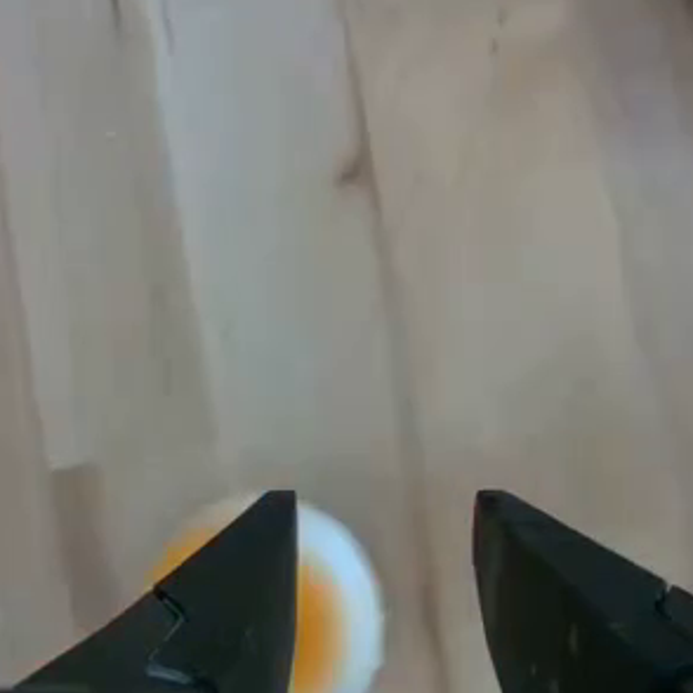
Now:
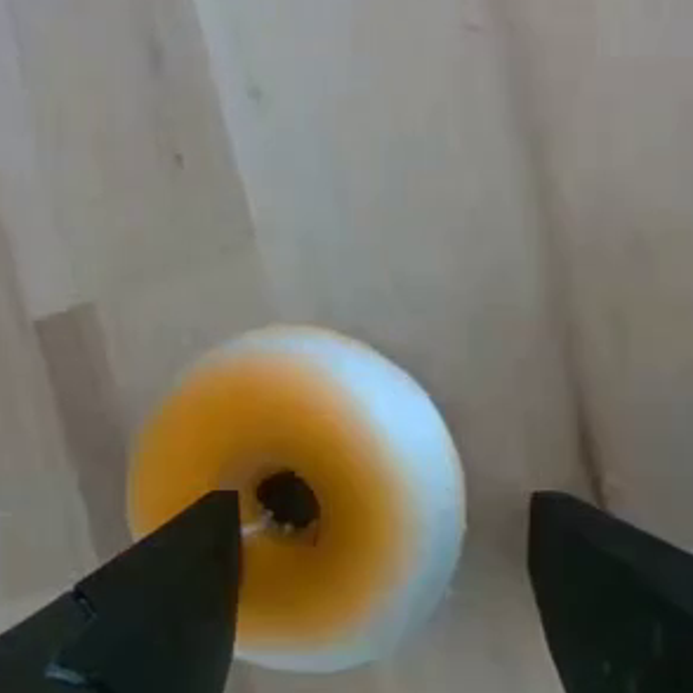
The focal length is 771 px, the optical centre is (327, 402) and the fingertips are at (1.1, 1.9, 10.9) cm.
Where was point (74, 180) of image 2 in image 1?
[93, 378]
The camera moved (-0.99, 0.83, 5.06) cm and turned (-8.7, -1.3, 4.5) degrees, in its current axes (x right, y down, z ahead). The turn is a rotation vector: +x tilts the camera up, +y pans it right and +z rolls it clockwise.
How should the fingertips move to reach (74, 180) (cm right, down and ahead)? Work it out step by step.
Same point in image 1: (93, 378)
Lens distortion: small
Corrected for the turn = (93, 378) rotated by (8.7, 1.3, -4.5) degrees = (103, 278)
Shift in y = 278 - 180 = 98 px
Pixels from centre = 278 - 402 = -124 px
Depth = (focal length × move down - pixels from centre × move ahead) / shift = (771 × 0.83 - (-124) × 5.06) / 98 = (639.93 - (-627.44)) / 98 = 1267.37 / 98 = 12.9 cm
Right of the camera = (x - centre x) × depth / focal length = (74 - 327) × 12.9 / 771 = -4.2 cm
Down from the camera = (y - centre y) × depth / focal length = (180 - 402) × 12.9 / 771 = -3.7 cm
From the fingertips = (right, down, depth) - fingertips = (-4.2, -3.7, 12.9) - (1.1, 1.9, 10.9) = (-5.3, -5.6, 2.0) cm
Between the fingers? no
